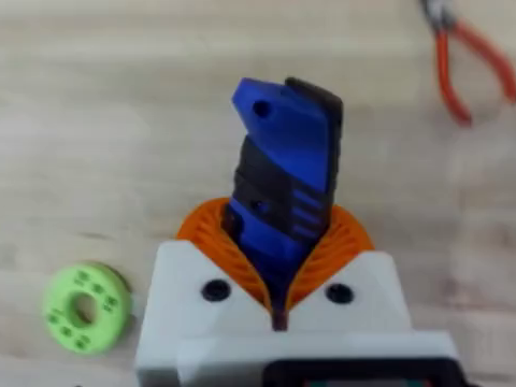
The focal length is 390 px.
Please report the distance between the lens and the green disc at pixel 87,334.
40.1 cm
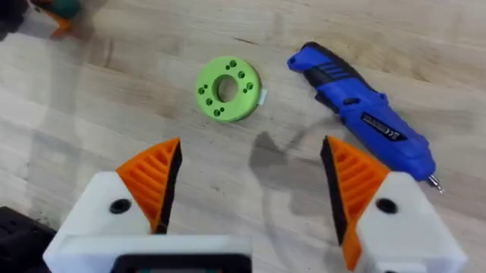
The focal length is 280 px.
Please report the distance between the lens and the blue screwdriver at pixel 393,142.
29.8 cm
